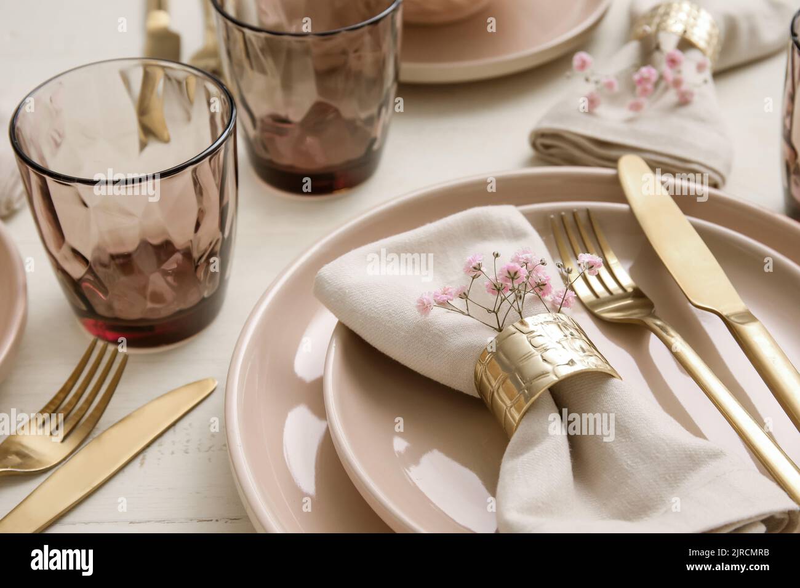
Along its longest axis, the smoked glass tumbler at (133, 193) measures 11 cm.
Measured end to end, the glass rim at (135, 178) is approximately 8 cm.
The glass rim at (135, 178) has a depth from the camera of 44 cm.
